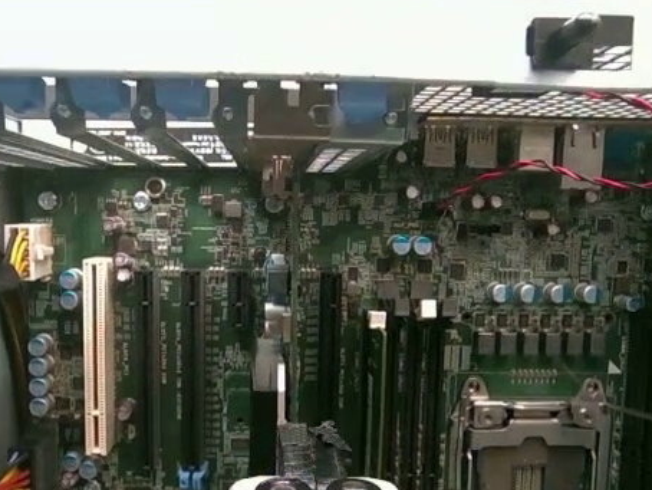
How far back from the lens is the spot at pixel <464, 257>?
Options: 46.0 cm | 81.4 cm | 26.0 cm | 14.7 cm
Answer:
26.0 cm
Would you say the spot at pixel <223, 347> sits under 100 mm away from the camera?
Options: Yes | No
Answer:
No
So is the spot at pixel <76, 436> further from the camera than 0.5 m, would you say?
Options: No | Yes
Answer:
No
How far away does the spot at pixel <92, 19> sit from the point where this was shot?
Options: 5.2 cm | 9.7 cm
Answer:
9.7 cm
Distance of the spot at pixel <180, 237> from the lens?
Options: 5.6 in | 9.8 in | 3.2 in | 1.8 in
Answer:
9.8 in
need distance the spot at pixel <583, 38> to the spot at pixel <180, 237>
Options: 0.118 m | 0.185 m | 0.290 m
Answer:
0.185 m
